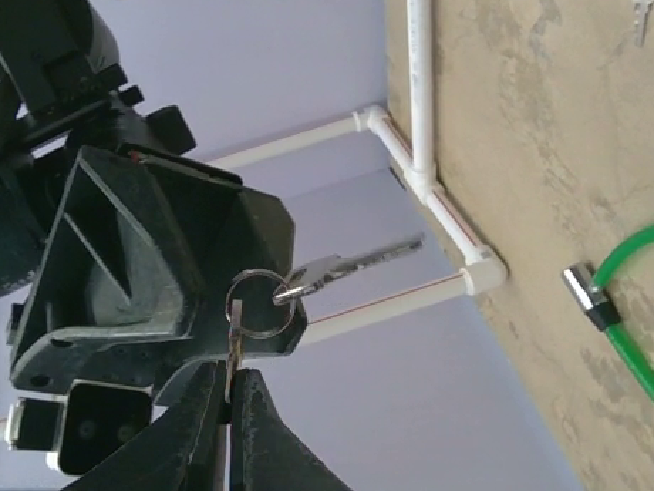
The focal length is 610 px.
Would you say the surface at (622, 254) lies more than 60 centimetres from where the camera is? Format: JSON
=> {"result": false}
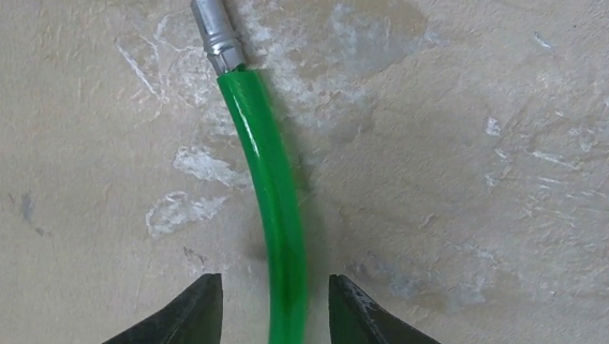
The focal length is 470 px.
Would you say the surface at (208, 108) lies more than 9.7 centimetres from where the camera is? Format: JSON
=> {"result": true}
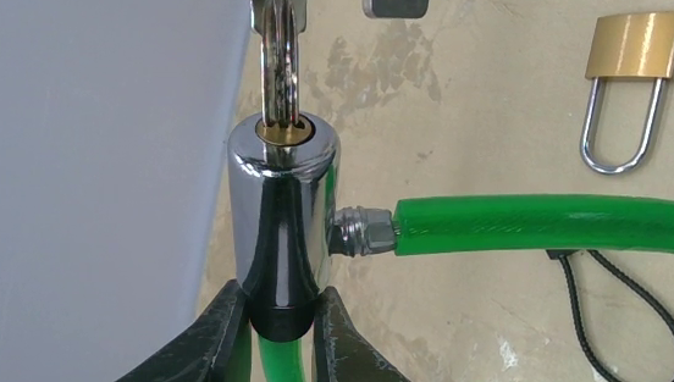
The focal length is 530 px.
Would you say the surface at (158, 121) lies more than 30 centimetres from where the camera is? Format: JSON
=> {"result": true}
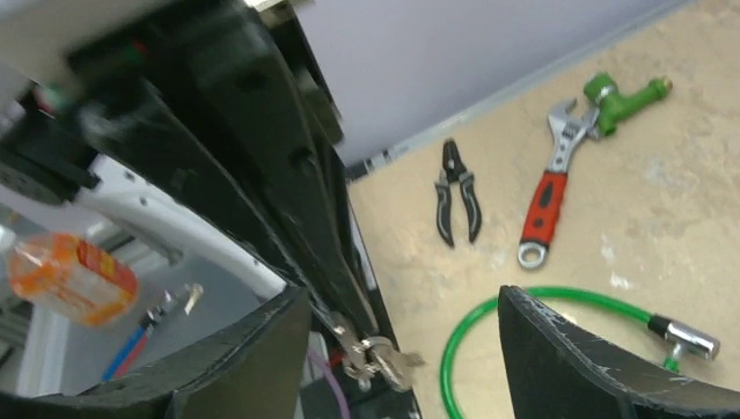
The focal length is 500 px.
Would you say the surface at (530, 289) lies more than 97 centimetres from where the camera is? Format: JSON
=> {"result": false}
